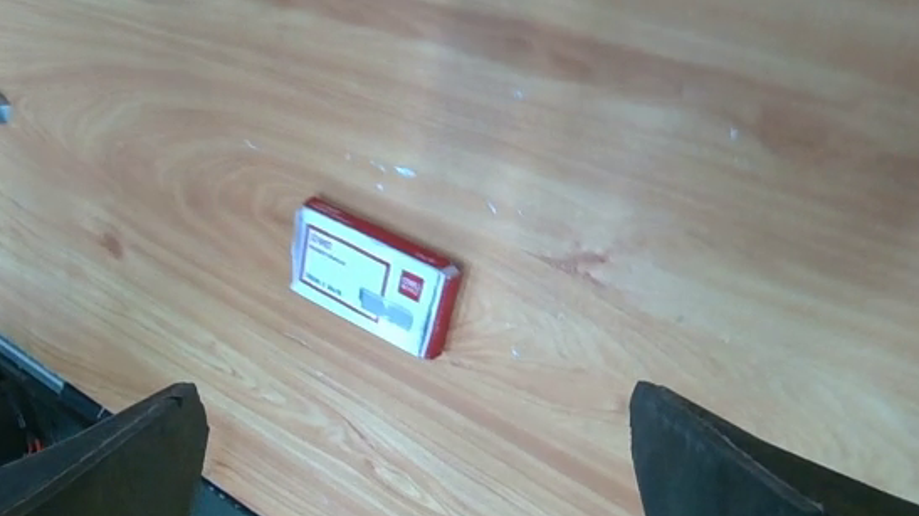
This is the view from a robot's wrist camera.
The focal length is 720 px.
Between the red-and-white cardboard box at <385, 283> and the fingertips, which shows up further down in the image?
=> The fingertips are further down in the image.
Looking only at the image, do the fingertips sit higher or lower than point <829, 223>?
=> The fingertips are lower in the image.
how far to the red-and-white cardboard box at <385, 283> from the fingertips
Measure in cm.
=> 13.1 cm away.
